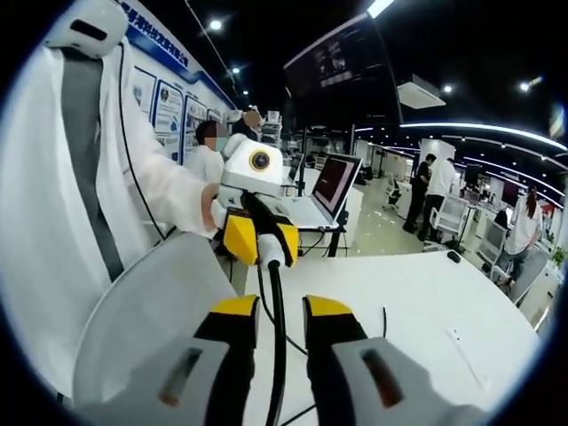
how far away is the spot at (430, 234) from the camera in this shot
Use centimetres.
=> 235.5 centimetres
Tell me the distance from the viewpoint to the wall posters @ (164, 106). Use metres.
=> 1.522 metres
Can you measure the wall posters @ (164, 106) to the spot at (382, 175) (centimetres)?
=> 557.2 centimetres
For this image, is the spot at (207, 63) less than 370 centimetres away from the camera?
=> Yes
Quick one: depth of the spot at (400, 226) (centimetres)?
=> 326.3 centimetres
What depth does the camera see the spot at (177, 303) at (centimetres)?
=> 25.0 centimetres
